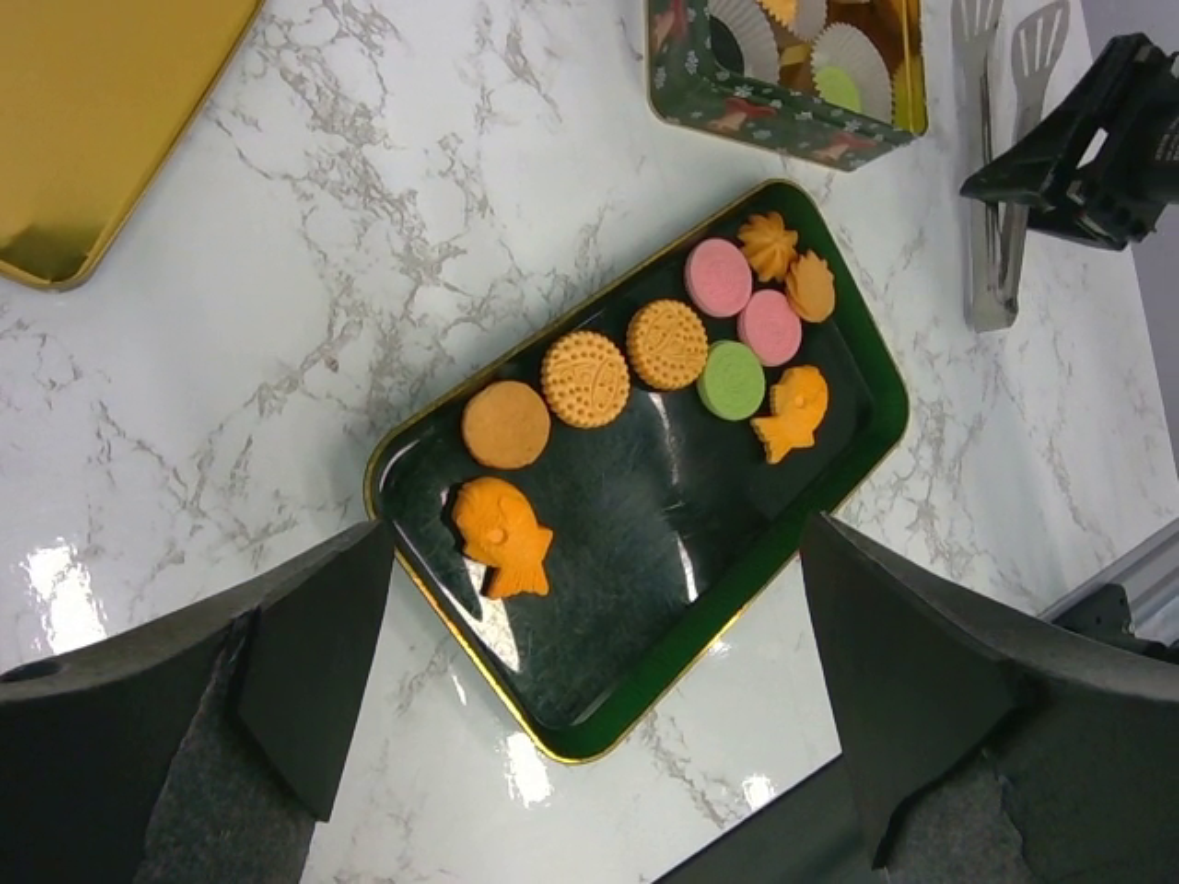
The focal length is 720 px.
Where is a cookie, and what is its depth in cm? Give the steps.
Position in the image: (664, 350)
Opposite edges: (667, 299), (667, 389)
Size in pixels = 389 − 299 = 90 px
True size ≈ 4.8 cm
Distance = focal length × true size / size in pixels = 720 × 4.8 / 90 = 38.4 cm
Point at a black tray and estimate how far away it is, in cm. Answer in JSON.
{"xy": [645, 553], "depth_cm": 38.0}
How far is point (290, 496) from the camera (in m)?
0.301
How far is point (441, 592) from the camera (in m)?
0.326
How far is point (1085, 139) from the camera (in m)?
0.438
